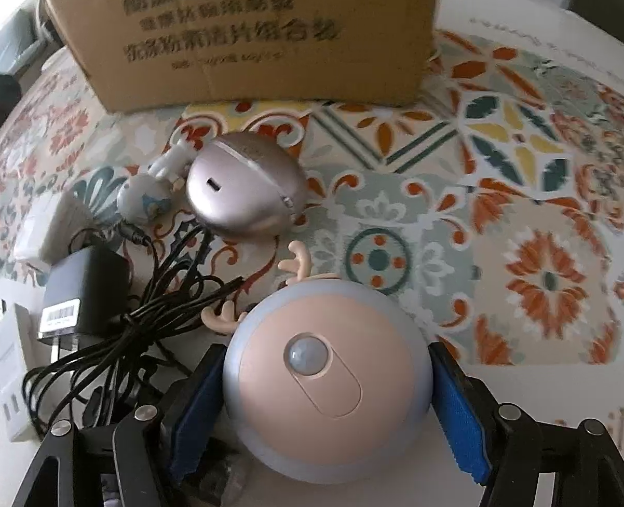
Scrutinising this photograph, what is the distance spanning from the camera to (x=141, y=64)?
0.521 ft

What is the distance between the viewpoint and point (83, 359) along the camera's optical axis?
0.102 metres

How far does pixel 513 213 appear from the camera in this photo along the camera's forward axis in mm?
146

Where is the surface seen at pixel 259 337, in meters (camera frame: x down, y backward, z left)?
(0.025, -0.092, 0.016)

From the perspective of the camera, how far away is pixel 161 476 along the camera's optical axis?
5.3 centimetres

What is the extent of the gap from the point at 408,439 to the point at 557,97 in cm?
28.3

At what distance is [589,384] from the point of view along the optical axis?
10.5cm

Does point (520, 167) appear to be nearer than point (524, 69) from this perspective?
Yes

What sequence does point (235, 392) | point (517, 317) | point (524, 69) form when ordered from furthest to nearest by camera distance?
1. point (524, 69)
2. point (517, 317)
3. point (235, 392)

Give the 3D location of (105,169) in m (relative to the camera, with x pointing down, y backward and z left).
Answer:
(-0.060, -0.185, 0.145)

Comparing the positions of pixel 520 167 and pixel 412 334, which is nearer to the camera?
pixel 412 334

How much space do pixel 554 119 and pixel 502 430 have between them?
0.768 feet

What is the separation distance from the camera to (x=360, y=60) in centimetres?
14.9

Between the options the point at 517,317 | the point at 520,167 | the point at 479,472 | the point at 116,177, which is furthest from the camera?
the point at 116,177

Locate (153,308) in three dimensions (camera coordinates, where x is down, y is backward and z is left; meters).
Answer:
(0.021, -0.114, 0.063)

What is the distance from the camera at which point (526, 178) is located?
0.508 ft

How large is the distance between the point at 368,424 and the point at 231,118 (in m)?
0.188

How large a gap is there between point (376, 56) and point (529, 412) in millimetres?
191

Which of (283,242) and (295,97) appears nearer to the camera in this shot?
(283,242)

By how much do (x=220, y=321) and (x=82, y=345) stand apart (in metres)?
0.068

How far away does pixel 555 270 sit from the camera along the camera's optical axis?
131 millimetres

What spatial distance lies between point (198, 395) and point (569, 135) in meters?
0.274

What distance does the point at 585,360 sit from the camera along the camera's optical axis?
0.110 meters
